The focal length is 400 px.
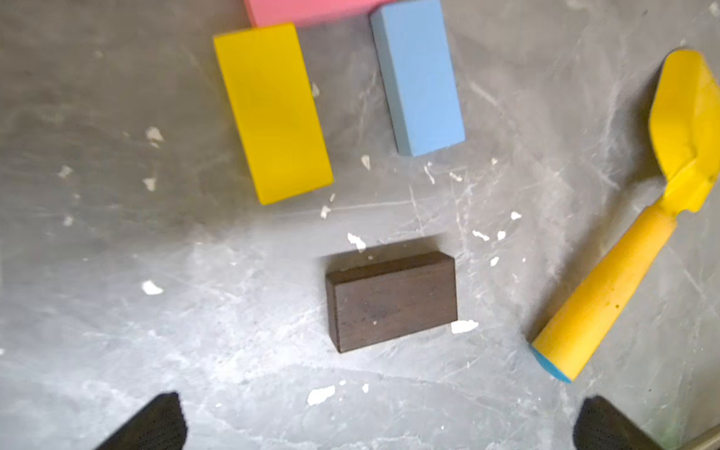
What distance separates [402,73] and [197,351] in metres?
0.14

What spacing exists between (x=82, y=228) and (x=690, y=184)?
0.953 feet

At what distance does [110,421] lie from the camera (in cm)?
16.7

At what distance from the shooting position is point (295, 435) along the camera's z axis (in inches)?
7.66

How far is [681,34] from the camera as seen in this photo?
238 mm

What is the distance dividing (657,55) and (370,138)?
0.19 metres

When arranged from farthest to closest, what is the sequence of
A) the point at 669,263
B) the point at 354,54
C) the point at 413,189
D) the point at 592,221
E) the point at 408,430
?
the point at 669,263, the point at 592,221, the point at 408,430, the point at 413,189, the point at 354,54

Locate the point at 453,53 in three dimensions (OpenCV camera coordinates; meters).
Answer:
(0.046, -0.079, 0.190)

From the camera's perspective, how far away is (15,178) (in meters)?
0.14

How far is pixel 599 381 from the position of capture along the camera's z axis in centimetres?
25.9

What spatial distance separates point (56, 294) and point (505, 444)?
23.2 centimetres

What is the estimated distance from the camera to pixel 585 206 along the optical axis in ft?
0.76

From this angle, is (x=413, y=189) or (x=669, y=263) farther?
(x=669, y=263)

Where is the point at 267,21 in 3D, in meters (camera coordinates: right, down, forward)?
(-0.034, -0.071, 0.147)

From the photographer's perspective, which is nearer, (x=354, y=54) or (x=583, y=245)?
(x=354, y=54)

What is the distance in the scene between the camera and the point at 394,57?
0.544 ft

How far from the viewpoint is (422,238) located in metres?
0.20

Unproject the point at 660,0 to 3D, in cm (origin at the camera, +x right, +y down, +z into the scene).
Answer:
(18.2, -12.7, 22.8)

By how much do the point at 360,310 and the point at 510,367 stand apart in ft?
0.35

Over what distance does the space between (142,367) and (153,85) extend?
10.3 cm

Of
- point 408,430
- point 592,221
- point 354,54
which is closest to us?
point 354,54

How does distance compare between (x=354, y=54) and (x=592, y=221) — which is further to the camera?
(x=592, y=221)

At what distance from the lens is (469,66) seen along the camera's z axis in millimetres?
194
